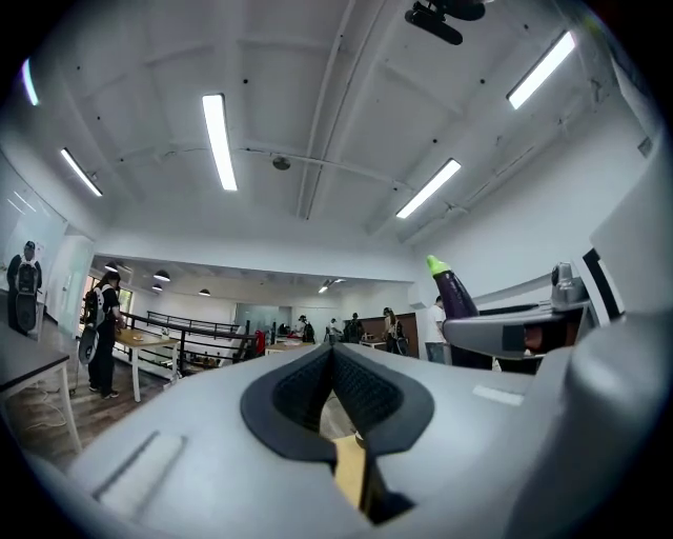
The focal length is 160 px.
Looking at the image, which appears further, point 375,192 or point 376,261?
point 376,261

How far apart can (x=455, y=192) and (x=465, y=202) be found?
1.041 feet

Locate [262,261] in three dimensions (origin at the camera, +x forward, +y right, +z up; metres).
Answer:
(2.967, -1.424, 0.121)

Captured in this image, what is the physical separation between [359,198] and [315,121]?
1.77 m

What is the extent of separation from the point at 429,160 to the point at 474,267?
2.24 metres

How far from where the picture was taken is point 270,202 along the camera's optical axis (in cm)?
330.6

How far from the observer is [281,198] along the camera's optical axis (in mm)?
3197

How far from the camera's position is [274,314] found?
19.817 feet

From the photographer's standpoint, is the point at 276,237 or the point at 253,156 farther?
the point at 276,237

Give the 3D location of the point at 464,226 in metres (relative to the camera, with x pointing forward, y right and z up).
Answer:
(2.875, 2.861, 0.904)

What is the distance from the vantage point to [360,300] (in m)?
6.93

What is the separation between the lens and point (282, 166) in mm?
1655

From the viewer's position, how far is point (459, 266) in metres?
2.94

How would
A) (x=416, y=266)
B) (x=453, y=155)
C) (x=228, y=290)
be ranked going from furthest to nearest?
(x=228, y=290) → (x=416, y=266) → (x=453, y=155)

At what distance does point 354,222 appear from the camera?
3.94 m

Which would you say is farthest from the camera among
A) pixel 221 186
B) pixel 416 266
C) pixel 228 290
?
pixel 228 290

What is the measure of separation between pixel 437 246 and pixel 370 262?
5.760ft

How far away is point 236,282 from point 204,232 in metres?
3.56

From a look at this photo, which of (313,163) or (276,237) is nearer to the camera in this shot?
(313,163)

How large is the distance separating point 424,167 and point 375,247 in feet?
6.98

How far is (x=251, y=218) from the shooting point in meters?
3.19

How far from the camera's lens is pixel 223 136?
114.8 cm

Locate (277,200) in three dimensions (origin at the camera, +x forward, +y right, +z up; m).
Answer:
(3.259, -1.277, 1.496)
